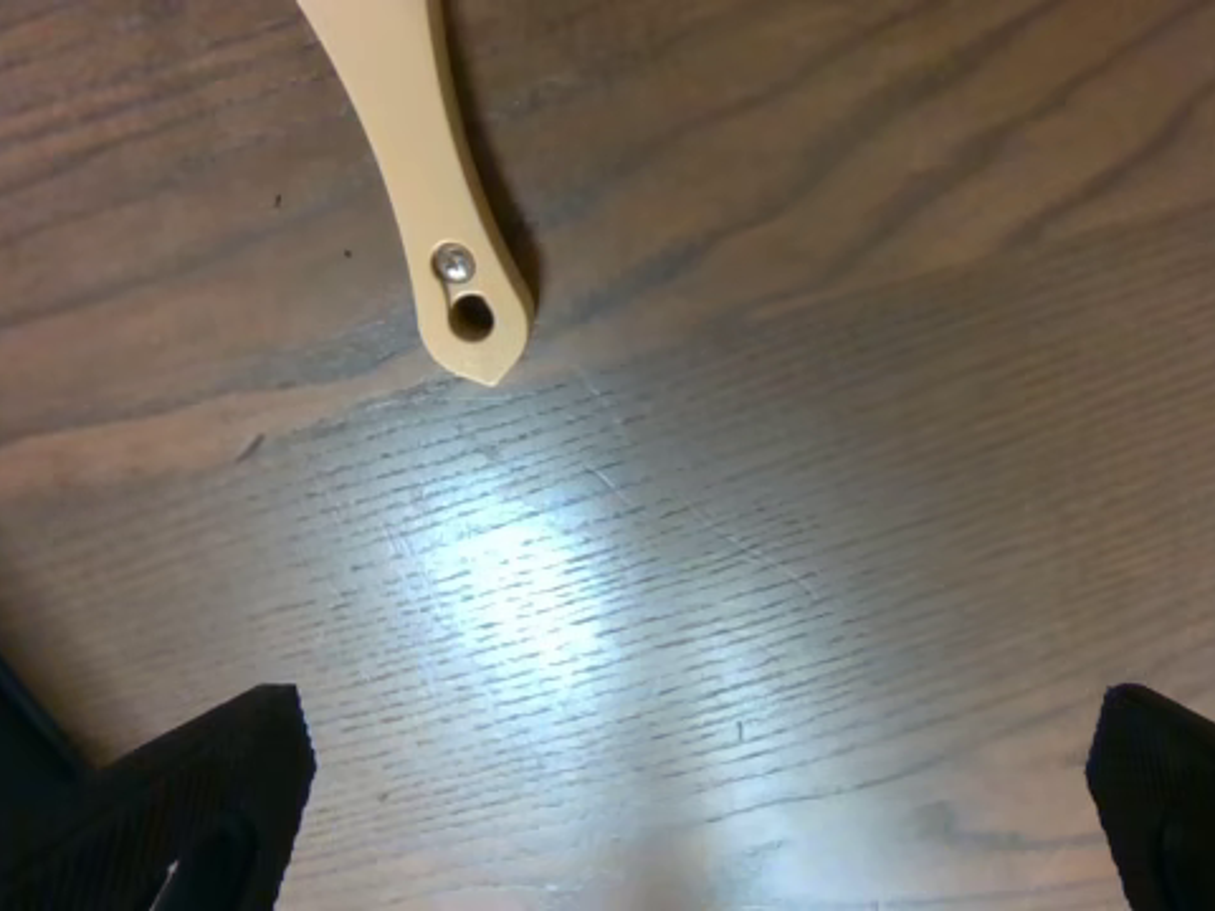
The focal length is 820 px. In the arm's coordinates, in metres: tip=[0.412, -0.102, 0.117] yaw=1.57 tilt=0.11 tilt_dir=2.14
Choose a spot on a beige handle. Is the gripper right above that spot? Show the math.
Beige handle: at (383, 36)
Going straight down, the gripper lands at: (651, 408)
Error right in the picture ≈ -0.052 m
Error up in the picture ≈ 0.085 m
Picture right, in the arm's axes = (cos(yaw), sin(yaw)) = (cos(1.57), sin(1.57)) = (0.001, 1.000)
Picture up, in the arm's axes = (-sin(yaw), cos(yaw)) = (-1.000, 0.001)
Move = error right · picture right + error up · picture up = -0.052 · (0.001, 1.000) + 0.085 · (-1.000, 0.001) = (-0.085, -0.052) m
New position = tip + move = (0.412, -0.102) + (-0.085, -0.052) = (0.327, -0.154) m
Length of the move = √((-0.085)² + (-0.052)²) = 0.100 m
Lined up (within 0.02 m)? 0.100 ≥ 0.02, so no
